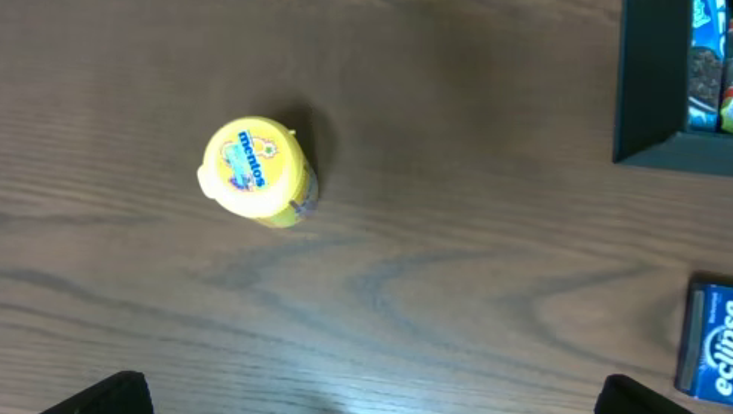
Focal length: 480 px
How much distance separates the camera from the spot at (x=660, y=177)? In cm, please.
35.1 centimeters

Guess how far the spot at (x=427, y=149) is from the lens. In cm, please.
35.9 centimeters

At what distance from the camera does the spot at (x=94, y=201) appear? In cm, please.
35.9 centimeters

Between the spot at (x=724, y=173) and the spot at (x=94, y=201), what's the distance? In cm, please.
45.9 centimeters

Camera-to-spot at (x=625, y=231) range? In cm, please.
34.6 centimeters

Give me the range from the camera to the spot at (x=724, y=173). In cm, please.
34.1 centimeters

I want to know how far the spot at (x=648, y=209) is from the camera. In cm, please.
34.8 centimeters

